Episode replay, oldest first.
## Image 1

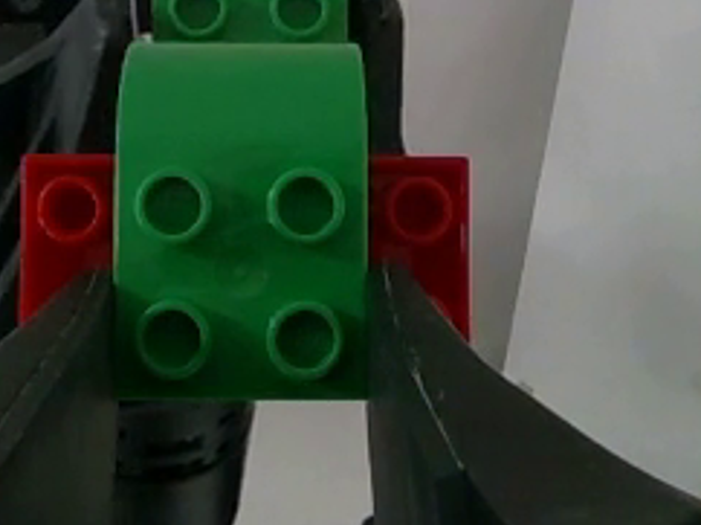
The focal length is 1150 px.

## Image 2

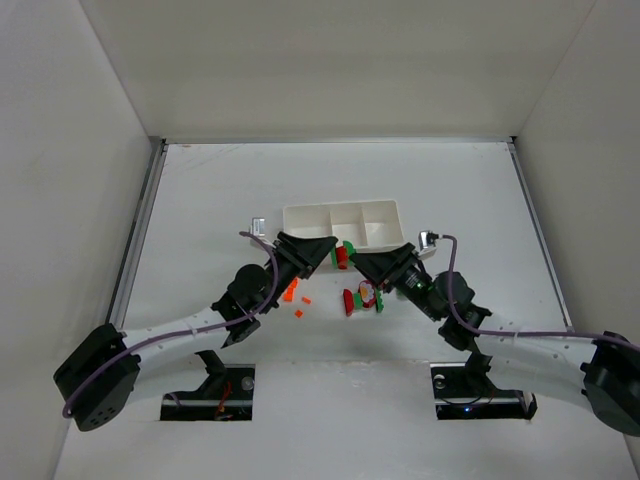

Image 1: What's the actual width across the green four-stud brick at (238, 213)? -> I'd put it at 1.2 inches.
